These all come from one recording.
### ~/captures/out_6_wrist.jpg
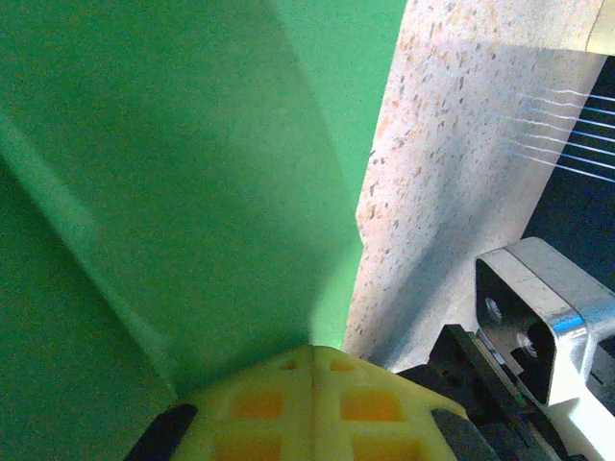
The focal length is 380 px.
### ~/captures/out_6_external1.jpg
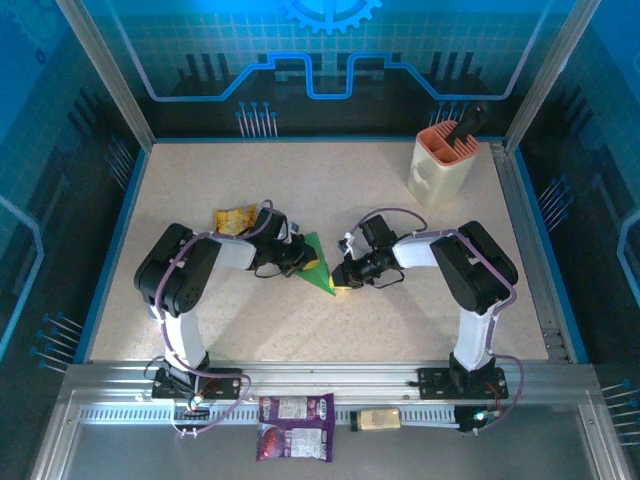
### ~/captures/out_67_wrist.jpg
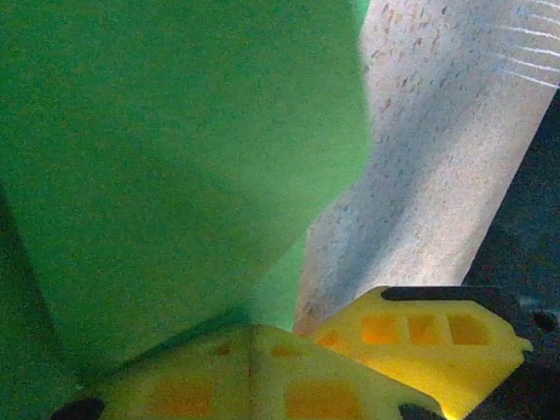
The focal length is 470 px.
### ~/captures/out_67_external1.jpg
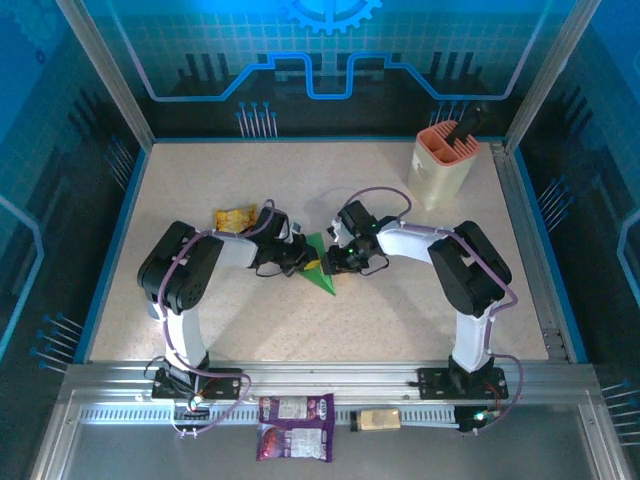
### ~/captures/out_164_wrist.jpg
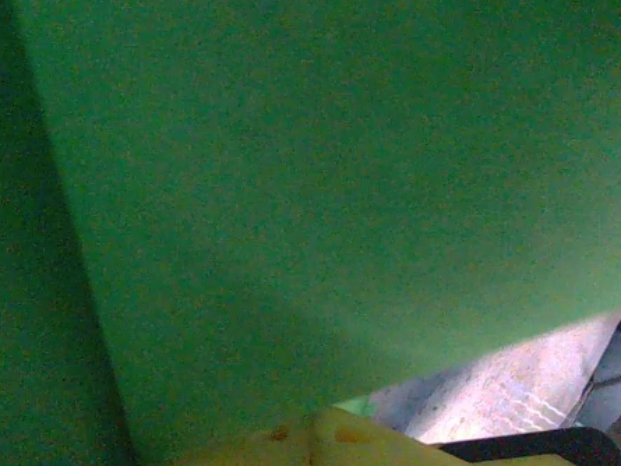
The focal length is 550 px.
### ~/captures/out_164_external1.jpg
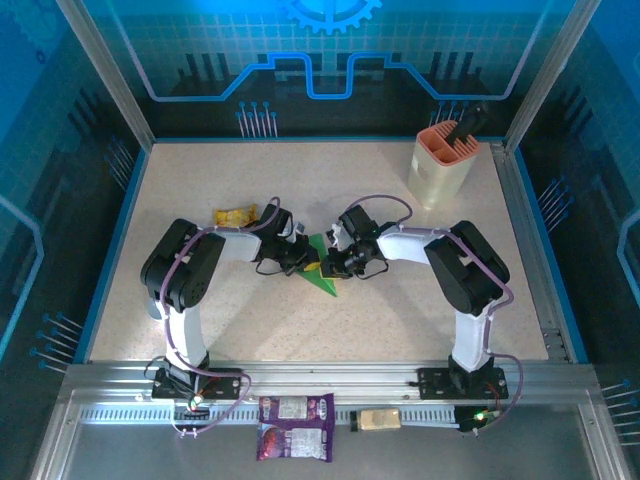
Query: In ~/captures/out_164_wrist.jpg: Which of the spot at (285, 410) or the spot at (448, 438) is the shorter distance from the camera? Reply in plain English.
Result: The spot at (285, 410) is closer.
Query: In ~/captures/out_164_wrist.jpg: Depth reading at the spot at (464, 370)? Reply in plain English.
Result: I'd say 17.0 centimeters.
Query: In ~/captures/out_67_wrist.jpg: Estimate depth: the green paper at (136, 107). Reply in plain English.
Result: Looks like 4.8 centimeters.
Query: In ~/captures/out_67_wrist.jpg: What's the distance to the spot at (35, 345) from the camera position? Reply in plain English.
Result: It's about 5.8 centimeters away.
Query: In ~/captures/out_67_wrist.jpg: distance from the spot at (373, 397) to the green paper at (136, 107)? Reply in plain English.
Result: It's about 5.0 centimeters.
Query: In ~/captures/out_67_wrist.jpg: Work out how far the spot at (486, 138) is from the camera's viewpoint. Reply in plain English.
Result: I'd say 27.8 centimeters.
